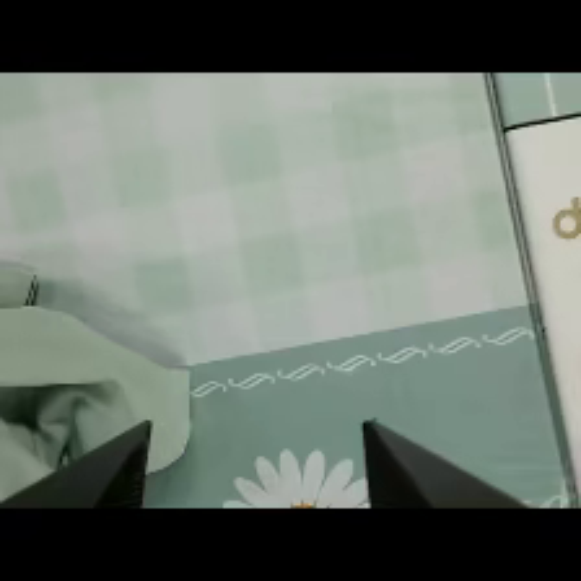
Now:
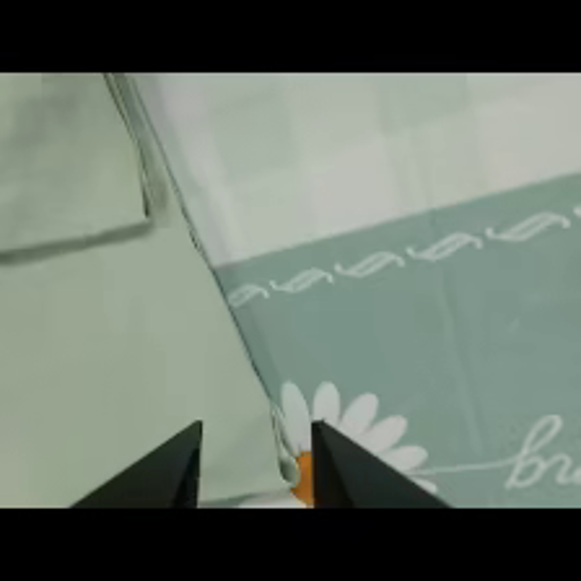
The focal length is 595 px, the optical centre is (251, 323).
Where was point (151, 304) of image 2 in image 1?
[177, 384]
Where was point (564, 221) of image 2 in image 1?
[476, 344]
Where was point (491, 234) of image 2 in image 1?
[432, 348]
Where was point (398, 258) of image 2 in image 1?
[371, 360]
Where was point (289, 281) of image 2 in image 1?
[291, 371]
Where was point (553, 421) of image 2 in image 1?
hidden
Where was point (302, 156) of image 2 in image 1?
[308, 285]
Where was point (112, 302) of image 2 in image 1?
[143, 380]
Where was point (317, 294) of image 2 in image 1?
[312, 382]
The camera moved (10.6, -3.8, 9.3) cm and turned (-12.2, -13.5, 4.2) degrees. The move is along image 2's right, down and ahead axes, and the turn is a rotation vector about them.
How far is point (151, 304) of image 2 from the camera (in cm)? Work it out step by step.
In image 1: (177, 384)
Lens distortion: small
Corrected for the turn = (177, 384) rotated by (12.2, 13.5, -4.2) degrees = (318, 256)
Shift in x = 318 - 151 = 167 px
Pixels from centre = 318 - 251 = 67 px
Depth = (focal length · move right - pixels from centre · move ahead) / shift = (595 · 10.6 - 67 · 9.3) / 167 = (6307 - 623.1) / 167 = 5683.9 / 167 = 34.0 cm
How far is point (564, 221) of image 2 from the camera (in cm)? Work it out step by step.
In image 1: (476, 344)
Lens distortion: small
Corrected for the turn = (476, 344) rotated by (12.2, 13.5, -4.2) degrees = (659, 185)
Shift in x = 659 - 564 = 95 px
Pixels from centre = 659 - 251 = 408 px
Depth = (focal length · move right - pixels from centre · move ahead) / shift = (595 · 10.6 - 408 · 9.3) / 95 = (6307 - 3794.4) / 95 = 2512.6 / 95 = 26.4 cm
